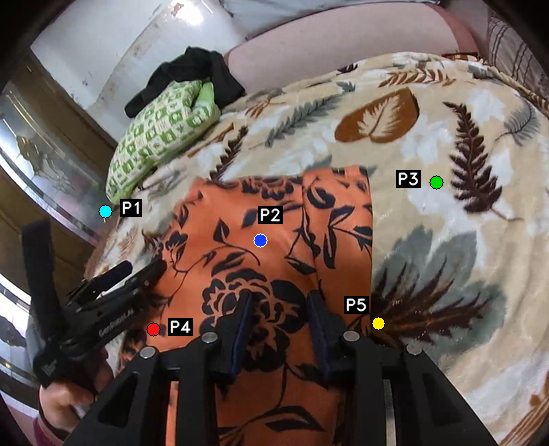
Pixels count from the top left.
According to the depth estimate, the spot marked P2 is fifteen centimetres from the camera.
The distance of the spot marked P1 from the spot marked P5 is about one hundred thirty-three centimetres.
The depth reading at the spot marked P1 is ninety centimetres.
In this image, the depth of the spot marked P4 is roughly fourteen centimetres.
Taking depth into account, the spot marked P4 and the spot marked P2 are twelve centimetres apart.
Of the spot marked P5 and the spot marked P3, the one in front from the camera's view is the spot marked P5.
